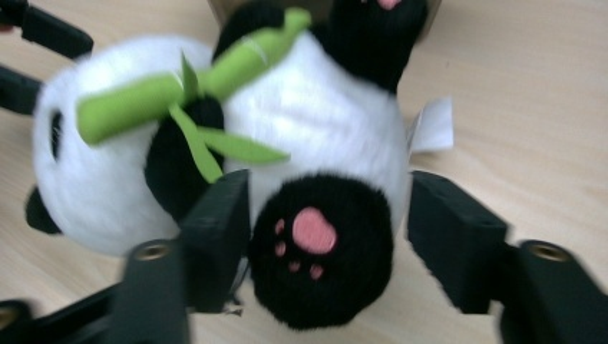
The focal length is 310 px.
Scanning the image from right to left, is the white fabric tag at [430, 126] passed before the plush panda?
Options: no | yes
yes
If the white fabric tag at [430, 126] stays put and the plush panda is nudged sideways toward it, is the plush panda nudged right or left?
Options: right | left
right
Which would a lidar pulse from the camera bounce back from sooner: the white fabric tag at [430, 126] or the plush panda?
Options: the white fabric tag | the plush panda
the plush panda
